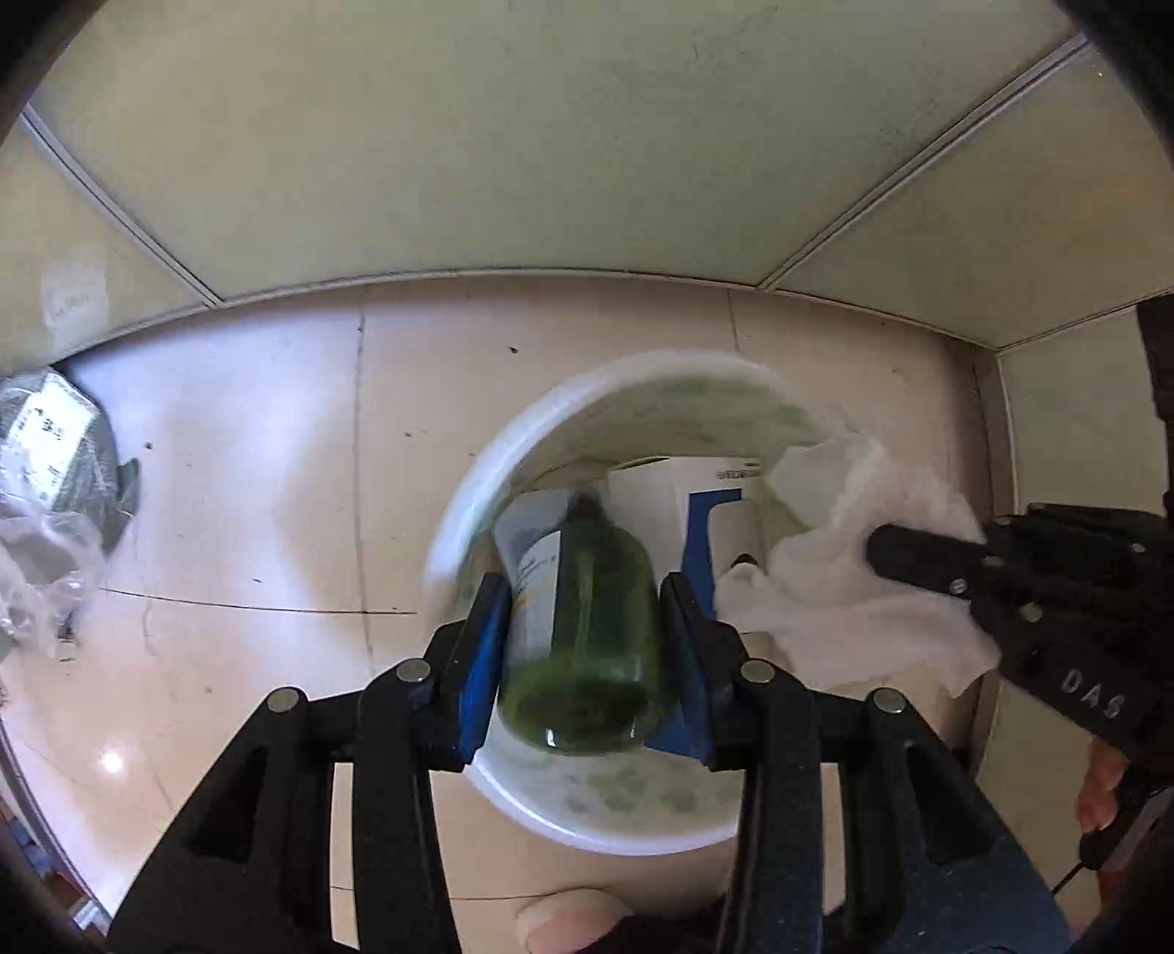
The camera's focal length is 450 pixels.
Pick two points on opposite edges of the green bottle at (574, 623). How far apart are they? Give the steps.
Real size: about 3.3 cm
Edge pixels: (511, 623), (658, 623)
Size in the image = 658 - 511 = 147 px
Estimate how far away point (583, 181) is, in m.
0.186
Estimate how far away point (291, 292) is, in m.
0.226
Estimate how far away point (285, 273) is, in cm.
21.8
